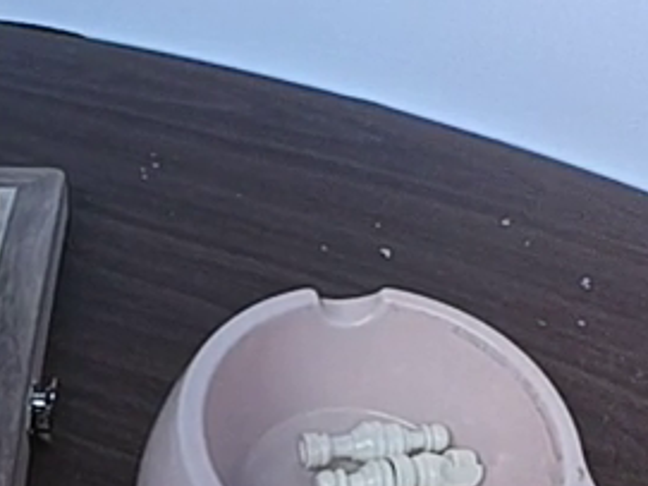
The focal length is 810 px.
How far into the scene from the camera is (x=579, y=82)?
21.18 inches

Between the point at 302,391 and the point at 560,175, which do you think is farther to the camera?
the point at 560,175

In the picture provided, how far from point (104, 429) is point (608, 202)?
35.6cm

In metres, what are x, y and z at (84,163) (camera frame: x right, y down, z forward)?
(-0.132, -0.046, 0.438)

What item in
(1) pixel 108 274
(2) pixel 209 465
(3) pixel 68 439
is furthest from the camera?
(1) pixel 108 274

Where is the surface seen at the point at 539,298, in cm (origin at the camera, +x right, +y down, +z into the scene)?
(11.1, 2.6, 41.1)

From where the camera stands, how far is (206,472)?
229 mm

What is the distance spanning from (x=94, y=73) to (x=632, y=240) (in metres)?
0.363

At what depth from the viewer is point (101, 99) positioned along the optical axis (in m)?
0.500

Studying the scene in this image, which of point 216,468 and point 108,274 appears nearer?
point 216,468

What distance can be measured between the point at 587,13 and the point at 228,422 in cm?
38.5

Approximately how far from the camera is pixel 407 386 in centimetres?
31.2

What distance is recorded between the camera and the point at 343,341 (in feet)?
1.002

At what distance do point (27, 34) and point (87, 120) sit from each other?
149 mm

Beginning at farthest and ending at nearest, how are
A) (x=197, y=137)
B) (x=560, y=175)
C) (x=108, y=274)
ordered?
(x=560, y=175) → (x=197, y=137) → (x=108, y=274)

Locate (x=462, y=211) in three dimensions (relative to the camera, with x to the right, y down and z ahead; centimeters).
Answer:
(7.9, -1.8, 46.0)

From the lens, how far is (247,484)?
276 mm

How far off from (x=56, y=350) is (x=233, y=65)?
0.328 meters

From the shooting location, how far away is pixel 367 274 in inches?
15.72

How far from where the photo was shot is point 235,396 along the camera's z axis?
275mm

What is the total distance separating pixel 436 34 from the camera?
54.7cm

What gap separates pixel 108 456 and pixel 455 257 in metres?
0.214
